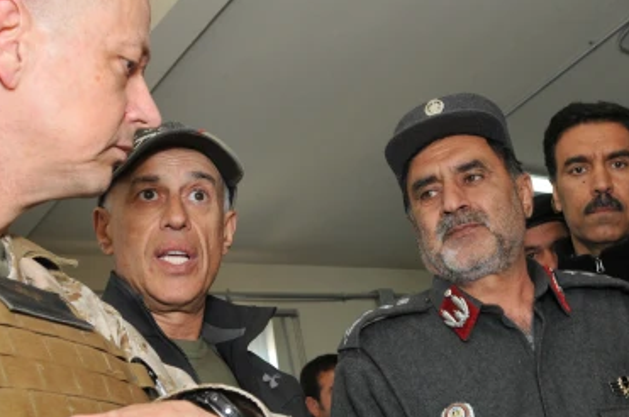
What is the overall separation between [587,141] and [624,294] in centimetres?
92

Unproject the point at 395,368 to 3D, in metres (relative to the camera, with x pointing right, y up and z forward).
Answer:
(0.18, -0.35, 1.93)

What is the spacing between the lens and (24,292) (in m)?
1.12

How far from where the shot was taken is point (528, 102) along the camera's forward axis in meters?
6.04

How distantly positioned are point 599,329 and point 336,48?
3.32 meters

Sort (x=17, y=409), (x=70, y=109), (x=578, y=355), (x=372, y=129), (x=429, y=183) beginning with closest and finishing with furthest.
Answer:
(x=17, y=409) < (x=70, y=109) < (x=578, y=355) < (x=429, y=183) < (x=372, y=129)

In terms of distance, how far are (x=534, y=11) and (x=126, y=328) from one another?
4059mm

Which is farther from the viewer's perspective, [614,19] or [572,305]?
[614,19]

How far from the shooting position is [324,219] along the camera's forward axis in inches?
282

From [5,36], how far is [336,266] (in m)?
7.21

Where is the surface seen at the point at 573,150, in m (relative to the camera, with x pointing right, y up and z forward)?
(0.86, 0.19, 2.88)

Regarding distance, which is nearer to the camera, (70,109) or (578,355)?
(70,109)

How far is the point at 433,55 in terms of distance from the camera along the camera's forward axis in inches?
207

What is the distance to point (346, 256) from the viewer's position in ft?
26.9

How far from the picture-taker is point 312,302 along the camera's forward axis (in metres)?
7.97

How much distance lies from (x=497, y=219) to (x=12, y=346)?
4.50 feet

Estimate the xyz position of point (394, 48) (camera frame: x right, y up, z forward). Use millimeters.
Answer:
(463, 916, 5115)

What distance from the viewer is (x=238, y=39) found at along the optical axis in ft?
15.7

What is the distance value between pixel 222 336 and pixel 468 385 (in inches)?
31.6

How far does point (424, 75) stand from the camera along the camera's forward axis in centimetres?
542

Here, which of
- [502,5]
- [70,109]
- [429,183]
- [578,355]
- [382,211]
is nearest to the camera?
[70,109]

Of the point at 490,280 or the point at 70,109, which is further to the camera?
the point at 490,280

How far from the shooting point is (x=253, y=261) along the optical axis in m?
7.67
